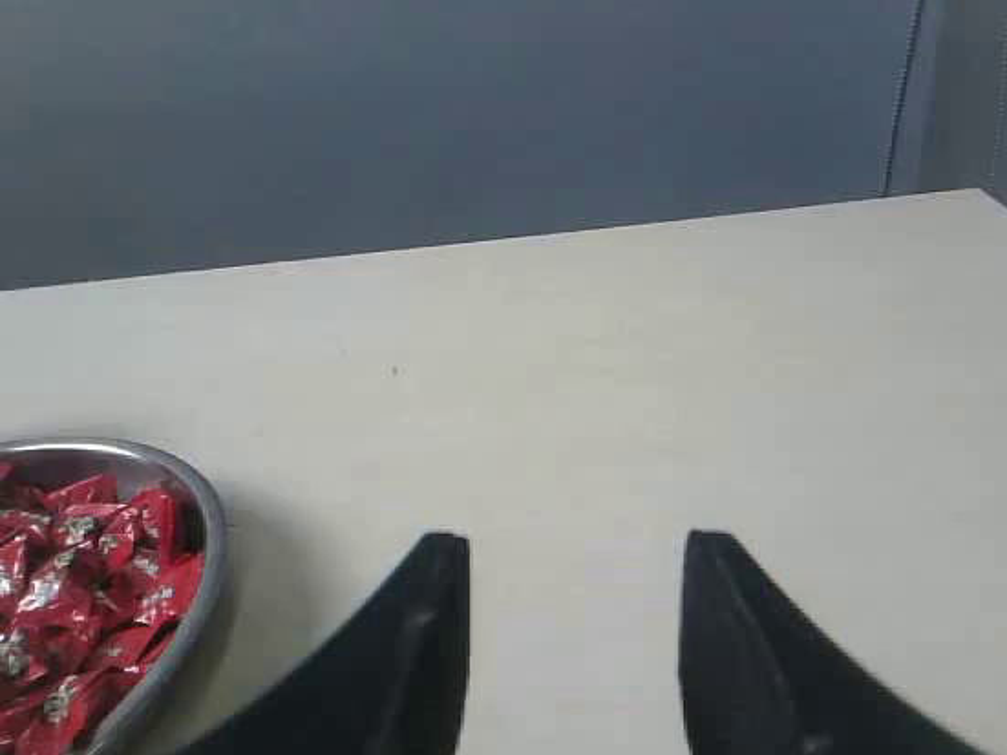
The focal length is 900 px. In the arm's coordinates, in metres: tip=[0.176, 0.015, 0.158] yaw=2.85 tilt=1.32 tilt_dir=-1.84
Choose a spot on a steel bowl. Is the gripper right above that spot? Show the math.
Steel bowl: at (46, 461)
Going straight down, the gripper lands: below the image
Offset right in the image ≈ -0.263 m
Offset up in the image ≈ 0.243 m
Image right, in the arm's axes = (cos(yaw), sin(yaw)) = (cos(2.85), sin(2.85)) = (-0.958, 0.287)
Image up, in the arm's axes = (-sin(yaw), cos(yaw)) = (-0.287, -0.958)
Move = offset right * image right + offset up * image up = -0.263 * (-0.958, 0.287) + 0.243 * (-0.287, -0.958) = (0.182, -0.308) m
Goal = tip + move = (0.176, 0.015) + (0.182, -0.308) = (0.358, -0.293) m
Length of the move = sqrt(0.182^2 + (-0.308)^2) = 0.358 m
Lined up (within 0.02 m)? 0.358 >= 0.02, so no
